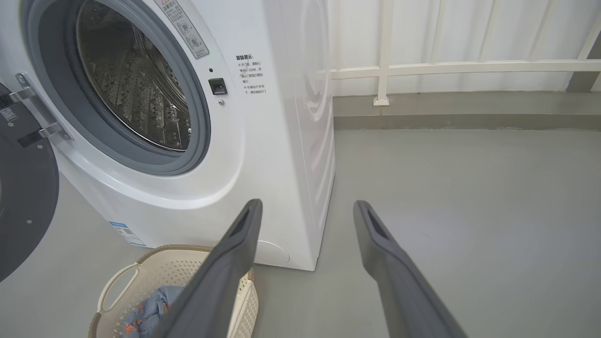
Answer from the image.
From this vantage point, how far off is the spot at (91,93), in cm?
44.1 cm
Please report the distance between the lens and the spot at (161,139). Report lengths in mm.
512 mm
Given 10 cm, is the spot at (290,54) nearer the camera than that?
no
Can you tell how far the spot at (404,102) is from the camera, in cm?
105.8 cm
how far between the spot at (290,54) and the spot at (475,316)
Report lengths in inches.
22.4 in
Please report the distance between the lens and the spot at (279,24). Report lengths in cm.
26.0 cm
